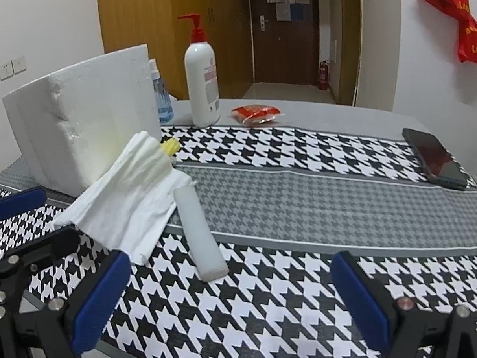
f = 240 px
**Question:** Does the dark phone fail to be farther from the lens than the white tissue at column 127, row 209?
**Answer:** No

**Question:** If the goal is to get the white foam block at column 72, row 120 nearer the photo's vertical midline, should I tap its right or left side?
**Answer:** Left

**Question:** Starting above the dark phone, does the gripper need to move right in the image to reach the white tissue?
**Answer:** No

**Question:** Which side of the white foam block at column 72, row 120, right or left in the camera view, faces away from the white plastic tube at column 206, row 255?
**Answer:** Left

**Question:** Which side edge of the image is the white plastic tube not nearer to than the white tissue, left or right?
**Answer:** Left

